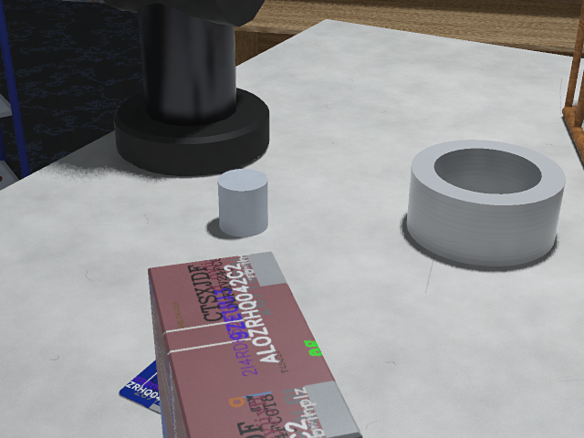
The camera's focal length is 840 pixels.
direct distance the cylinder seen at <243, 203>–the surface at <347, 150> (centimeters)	18
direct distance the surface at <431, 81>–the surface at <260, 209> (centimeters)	37
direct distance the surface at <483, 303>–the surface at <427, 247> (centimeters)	7
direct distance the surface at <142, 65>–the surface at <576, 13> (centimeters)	102
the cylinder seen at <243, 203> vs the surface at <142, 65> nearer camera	cylinder seen at <243, 203>
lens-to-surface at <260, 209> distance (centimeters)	61
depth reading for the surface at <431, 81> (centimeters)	91
